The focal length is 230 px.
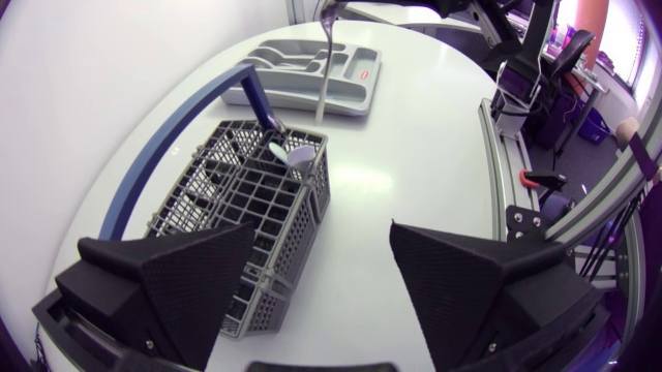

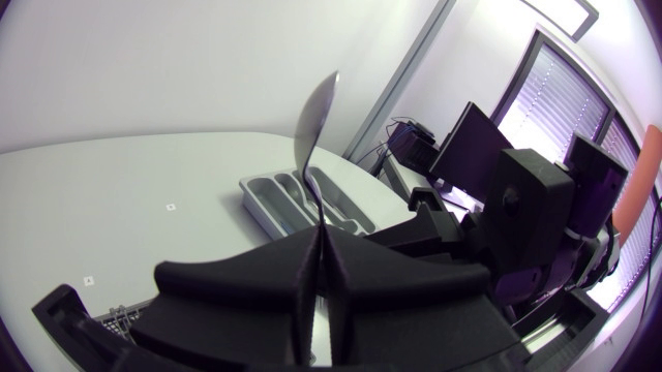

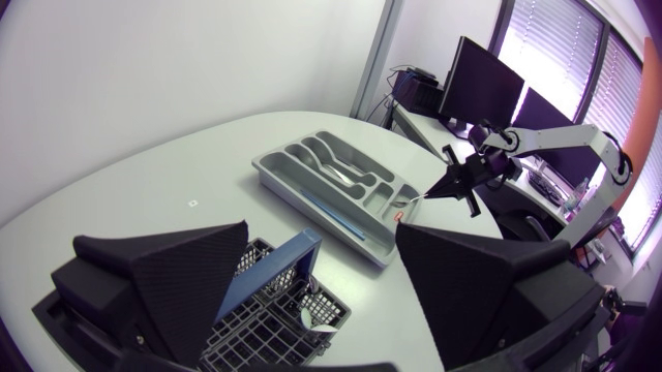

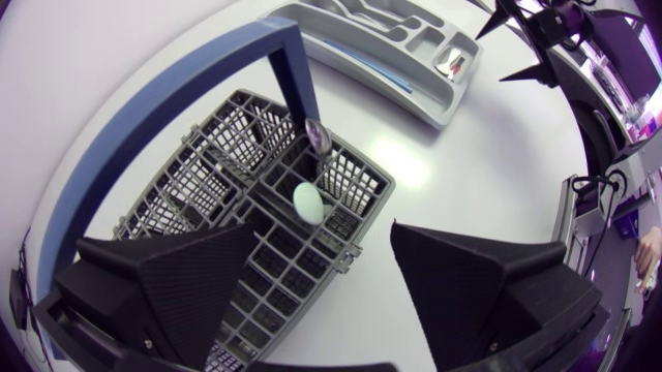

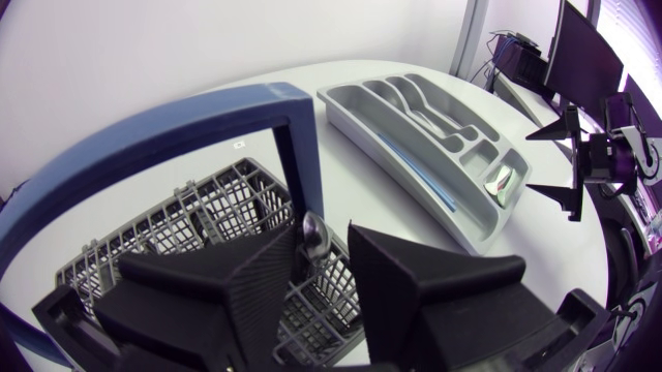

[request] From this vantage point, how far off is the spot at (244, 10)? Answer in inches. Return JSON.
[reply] {"value_in": 17.7}
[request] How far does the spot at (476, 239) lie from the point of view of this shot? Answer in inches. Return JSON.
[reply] {"value_in": 10.1}
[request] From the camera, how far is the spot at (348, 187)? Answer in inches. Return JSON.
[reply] {"value_in": 12.5}
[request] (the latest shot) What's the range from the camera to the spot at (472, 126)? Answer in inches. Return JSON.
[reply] {"value_in": 14.5}
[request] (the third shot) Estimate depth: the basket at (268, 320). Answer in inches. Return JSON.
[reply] {"value_in": 7.8}
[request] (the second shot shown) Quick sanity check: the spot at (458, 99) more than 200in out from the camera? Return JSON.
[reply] {"value": false}
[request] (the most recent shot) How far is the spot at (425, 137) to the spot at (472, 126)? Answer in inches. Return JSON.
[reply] {"value_in": 5.3}
